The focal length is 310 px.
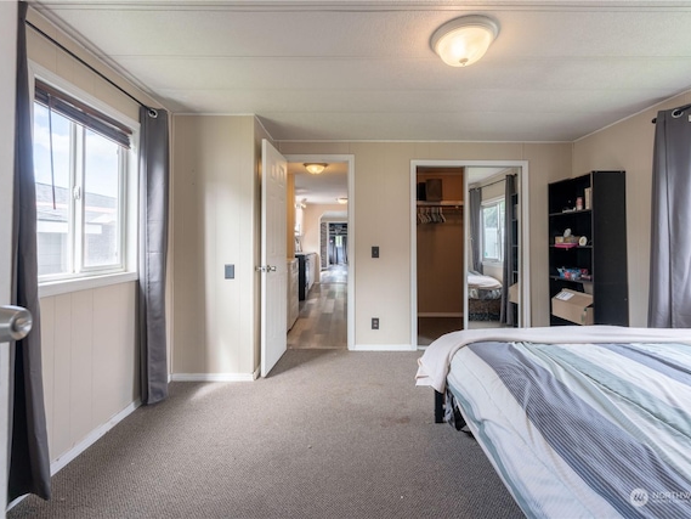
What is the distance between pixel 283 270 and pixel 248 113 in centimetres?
148

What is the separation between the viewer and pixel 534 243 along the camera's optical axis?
3487mm

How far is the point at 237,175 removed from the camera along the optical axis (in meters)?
2.61

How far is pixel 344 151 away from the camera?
3.39m

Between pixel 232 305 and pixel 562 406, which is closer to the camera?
pixel 562 406

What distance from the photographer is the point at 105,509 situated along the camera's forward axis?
1.32 m

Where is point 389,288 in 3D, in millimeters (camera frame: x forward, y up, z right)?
(3442, -314, 462)

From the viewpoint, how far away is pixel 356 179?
3411mm

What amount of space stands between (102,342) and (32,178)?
1.02 meters

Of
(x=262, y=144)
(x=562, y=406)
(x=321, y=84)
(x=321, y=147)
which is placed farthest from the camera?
(x=321, y=147)

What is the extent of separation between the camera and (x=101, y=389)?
6.03ft

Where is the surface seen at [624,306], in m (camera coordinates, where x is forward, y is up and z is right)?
(2.88, -0.41, 2.43)

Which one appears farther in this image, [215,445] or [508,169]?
[508,169]

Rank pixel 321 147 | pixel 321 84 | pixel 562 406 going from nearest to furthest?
pixel 562 406
pixel 321 84
pixel 321 147

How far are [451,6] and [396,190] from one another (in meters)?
1.97

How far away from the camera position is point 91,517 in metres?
1.29

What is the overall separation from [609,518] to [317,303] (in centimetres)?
558

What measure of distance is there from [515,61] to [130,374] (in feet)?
10.5

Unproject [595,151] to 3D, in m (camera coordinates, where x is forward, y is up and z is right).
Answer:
(3.20, 1.06, 2.44)

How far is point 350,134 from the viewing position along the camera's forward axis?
3190mm

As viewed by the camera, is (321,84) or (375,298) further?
(375,298)

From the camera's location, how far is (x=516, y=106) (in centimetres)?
261

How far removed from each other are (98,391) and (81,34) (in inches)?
79.1
